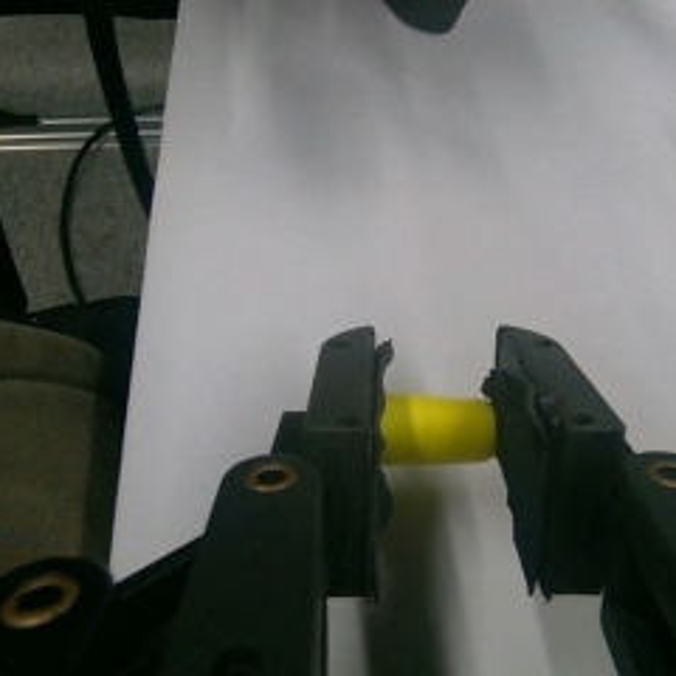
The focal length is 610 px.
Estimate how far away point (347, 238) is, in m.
0.154
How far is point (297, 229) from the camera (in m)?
0.155
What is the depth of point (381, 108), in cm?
18.3
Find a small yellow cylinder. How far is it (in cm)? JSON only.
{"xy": [435, 429], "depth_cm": 9.4}
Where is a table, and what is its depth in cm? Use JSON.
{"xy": [519, 181], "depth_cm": 16.8}
